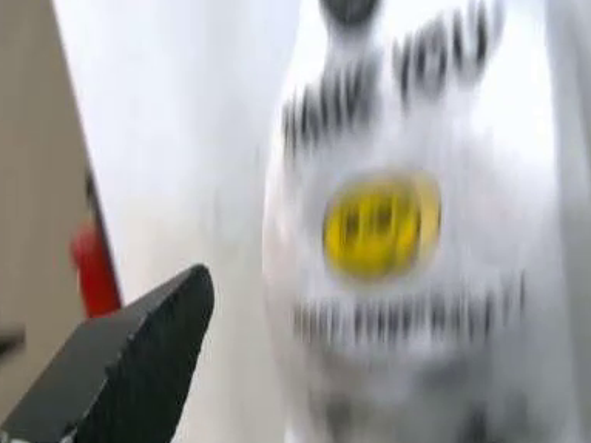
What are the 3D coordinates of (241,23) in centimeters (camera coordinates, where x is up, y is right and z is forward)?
(17.0, -6.0, 60.8)

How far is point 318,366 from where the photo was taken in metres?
0.46

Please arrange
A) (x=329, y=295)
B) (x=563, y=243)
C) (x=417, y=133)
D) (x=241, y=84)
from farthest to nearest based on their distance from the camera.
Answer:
1. (x=241, y=84)
2. (x=329, y=295)
3. (x=417, y=133)
4. (x=563, y=243)

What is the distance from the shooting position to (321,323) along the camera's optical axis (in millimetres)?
455

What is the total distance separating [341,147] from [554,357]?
0.705 ft

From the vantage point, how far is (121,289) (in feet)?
3.46

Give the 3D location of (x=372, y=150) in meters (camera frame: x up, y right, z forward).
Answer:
(0.043, 0.063, 0.404)

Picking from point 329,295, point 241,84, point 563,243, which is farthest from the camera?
point 241,84

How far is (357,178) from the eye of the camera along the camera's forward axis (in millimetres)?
418

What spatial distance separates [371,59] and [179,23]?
38.6 cm

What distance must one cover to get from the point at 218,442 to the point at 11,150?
1.67 meters

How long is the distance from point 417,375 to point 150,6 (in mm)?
577

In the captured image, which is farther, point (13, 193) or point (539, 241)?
point (13, 193)

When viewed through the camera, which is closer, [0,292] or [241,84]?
[241,84]

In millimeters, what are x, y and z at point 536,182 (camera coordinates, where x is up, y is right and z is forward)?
(18, 149, 296)

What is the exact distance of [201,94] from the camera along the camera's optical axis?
0.70m

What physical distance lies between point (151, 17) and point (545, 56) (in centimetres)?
59.4

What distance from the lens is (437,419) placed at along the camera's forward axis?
1.177 feet

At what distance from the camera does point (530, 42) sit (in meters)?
0.31

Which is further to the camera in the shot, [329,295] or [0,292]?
[0,292]

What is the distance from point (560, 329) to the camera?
287mm

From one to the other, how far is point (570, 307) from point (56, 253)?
2235 millimetres

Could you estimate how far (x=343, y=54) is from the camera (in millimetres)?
422
